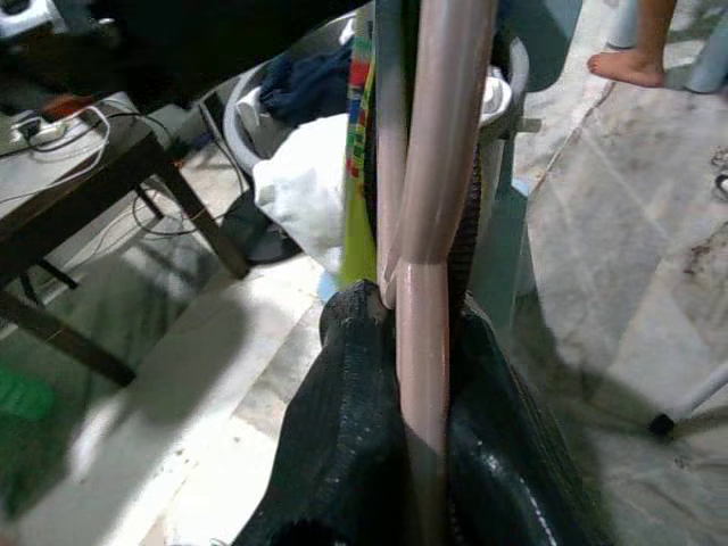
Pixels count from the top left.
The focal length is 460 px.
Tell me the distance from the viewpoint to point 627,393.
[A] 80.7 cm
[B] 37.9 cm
[A] 80.7 cm
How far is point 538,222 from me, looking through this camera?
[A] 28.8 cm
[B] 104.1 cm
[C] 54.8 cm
[B] 104.1 cm
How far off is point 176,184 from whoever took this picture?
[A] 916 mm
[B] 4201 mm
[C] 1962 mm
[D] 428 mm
[A] 916 mm
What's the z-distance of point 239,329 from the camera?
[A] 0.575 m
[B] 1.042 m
[B] 1.042 m
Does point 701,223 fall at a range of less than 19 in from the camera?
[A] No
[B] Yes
[A] No
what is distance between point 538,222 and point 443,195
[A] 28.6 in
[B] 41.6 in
[B] 41.6 in
